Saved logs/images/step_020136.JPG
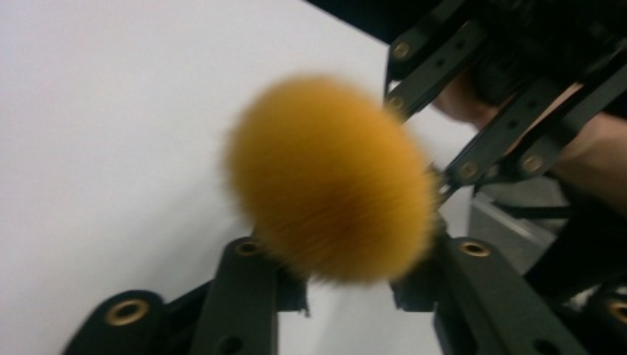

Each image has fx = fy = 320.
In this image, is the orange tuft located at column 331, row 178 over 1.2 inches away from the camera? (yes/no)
yes
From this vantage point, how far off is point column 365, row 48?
17.8 inches
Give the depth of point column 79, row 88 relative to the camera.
9.9 inches
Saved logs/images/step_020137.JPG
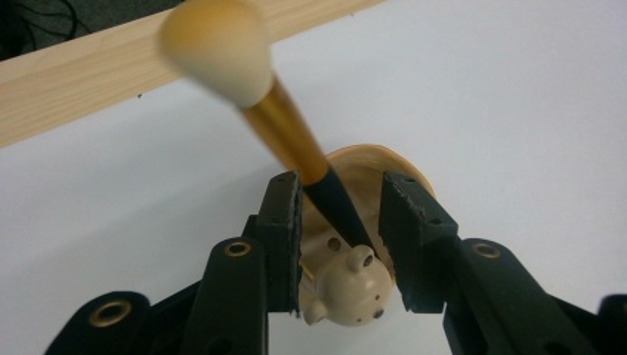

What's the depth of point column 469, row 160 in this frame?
10.1 inches
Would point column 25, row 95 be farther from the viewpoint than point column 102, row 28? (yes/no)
no
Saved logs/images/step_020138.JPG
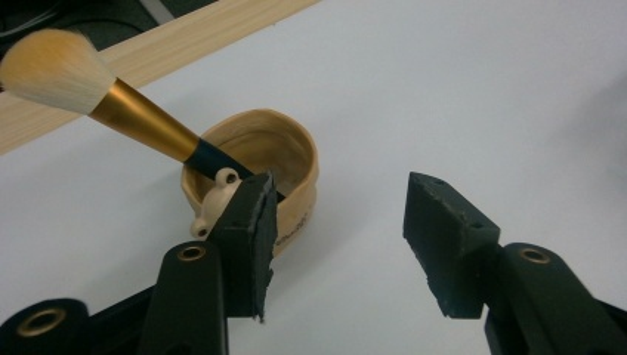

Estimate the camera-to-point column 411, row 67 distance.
12.9 inches
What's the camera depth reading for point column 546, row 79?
13.0 inches
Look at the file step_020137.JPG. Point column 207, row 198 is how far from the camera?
8.7 inches
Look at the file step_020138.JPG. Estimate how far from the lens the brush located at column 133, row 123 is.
5.7 inches
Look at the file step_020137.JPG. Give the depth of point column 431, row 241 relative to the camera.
3.0 inches
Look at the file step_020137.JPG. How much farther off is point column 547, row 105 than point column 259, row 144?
1.9 inches
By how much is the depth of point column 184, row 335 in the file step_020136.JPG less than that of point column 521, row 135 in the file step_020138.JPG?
9.2 inches
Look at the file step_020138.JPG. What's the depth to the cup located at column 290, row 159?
8.6 inches
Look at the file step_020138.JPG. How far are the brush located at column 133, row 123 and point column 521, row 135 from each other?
12.4 inches
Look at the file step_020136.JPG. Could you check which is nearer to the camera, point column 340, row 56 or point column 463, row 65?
point column 463, row 65
